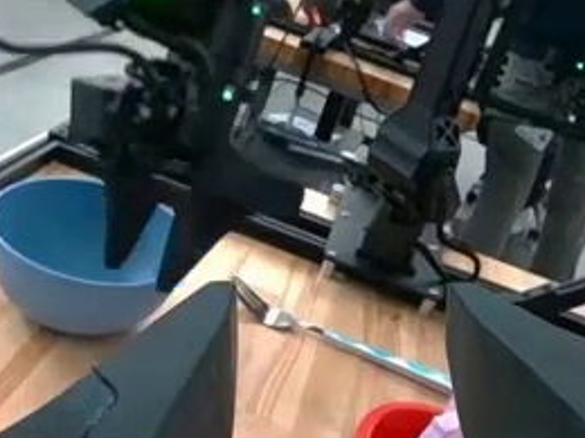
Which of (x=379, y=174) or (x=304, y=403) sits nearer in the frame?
(x=304, y=403)

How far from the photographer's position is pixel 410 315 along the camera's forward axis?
2.361 ft

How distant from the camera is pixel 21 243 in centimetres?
54.9

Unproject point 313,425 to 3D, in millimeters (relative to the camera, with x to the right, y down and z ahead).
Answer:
(15, 150, 533)

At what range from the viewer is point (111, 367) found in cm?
7.7

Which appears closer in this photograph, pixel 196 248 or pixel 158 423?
pixel 158 423

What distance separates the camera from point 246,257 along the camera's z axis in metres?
0.722

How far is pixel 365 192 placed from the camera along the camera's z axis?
768mm

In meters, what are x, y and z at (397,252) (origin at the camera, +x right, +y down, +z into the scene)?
(0.106, 0.034, 0.741)

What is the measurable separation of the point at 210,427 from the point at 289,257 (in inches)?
26.11

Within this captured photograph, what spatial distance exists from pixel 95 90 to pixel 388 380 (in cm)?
33.7

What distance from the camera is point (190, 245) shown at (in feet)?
1.519

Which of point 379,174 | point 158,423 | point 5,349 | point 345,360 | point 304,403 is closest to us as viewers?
point 158,423

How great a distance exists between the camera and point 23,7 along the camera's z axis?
13.191 ft

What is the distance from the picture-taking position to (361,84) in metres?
1.662

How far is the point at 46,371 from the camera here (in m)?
0.491

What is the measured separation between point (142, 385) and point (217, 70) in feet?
1.269

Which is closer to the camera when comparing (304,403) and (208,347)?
(208,347)

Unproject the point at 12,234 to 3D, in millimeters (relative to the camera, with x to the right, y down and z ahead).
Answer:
(-208, 12, 540)

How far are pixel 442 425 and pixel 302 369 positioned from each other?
0.498ft

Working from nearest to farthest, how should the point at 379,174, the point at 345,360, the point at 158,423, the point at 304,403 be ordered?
the point at 158,423
the point at 304,403
the point at 345,360
the point at 379,174

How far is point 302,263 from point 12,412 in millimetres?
354
